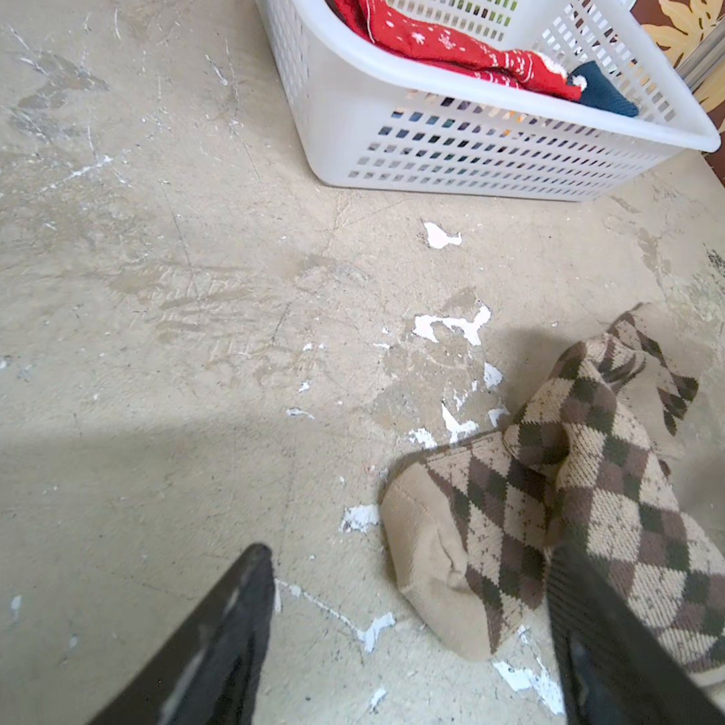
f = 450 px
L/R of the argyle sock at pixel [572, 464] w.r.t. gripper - Right
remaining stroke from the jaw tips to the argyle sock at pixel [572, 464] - 9 cm
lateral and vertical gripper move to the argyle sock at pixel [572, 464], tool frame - 7 cm right and 6 cm down
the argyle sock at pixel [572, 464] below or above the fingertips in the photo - Above
